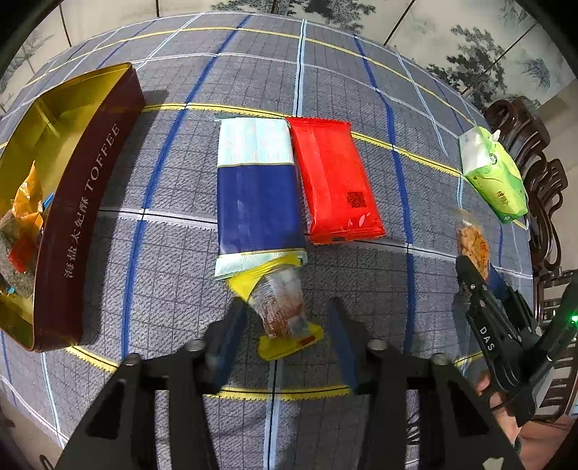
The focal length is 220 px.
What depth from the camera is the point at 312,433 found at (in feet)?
0.387

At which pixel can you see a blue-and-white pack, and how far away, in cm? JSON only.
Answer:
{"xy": [257, 191], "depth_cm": 13.6}

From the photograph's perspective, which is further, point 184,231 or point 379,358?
point 184,231

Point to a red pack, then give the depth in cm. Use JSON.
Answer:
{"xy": [335, 184], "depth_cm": 15.3}

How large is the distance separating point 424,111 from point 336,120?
7.28 inches

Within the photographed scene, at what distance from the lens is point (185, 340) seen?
4.65 inches

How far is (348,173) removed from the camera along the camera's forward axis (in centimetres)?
15.7

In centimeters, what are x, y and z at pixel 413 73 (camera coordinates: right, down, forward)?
(24.6, -33.7, 28.6)

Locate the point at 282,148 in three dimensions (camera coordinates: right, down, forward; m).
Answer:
(-0.004, -0.069, 0.147)

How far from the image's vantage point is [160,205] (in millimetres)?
134

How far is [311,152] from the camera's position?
15.6 centimetres

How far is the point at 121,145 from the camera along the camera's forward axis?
136 millimetres

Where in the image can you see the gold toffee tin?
(87, 202)

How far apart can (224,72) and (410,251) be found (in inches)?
10.20

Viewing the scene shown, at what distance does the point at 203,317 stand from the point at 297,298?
0.195 feet

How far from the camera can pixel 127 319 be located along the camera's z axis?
0.366 ft

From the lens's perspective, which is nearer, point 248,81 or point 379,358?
point 379,358

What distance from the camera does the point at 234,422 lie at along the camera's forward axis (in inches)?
4.36

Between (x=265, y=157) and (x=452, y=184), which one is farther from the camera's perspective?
(x=452, y=184)

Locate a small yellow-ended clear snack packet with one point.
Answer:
(279, 305)

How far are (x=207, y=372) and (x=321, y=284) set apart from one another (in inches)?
3.83
